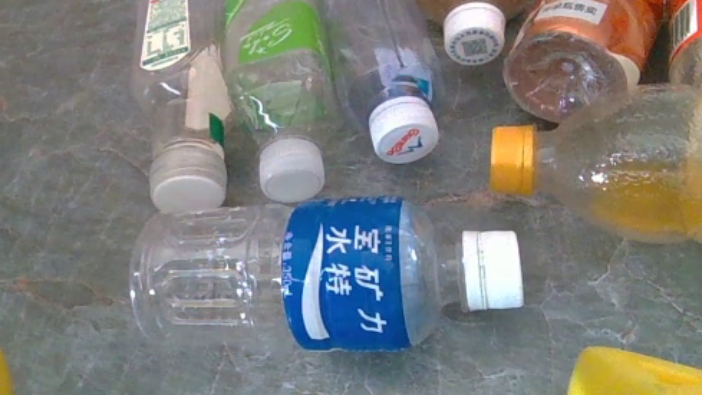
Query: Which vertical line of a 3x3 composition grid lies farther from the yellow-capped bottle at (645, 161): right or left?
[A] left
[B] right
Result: A
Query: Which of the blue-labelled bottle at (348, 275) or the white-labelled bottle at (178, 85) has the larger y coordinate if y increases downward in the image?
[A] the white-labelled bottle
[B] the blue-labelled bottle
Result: B
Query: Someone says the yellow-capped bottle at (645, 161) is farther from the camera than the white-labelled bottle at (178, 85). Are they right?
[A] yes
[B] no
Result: B
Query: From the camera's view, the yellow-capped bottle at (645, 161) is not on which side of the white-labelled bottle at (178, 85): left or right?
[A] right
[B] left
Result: B
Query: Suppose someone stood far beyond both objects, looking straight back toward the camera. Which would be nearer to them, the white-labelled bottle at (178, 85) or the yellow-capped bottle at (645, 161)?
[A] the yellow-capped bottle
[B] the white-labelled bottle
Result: B
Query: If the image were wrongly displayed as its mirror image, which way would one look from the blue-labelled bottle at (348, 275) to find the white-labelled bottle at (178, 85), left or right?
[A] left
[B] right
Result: B
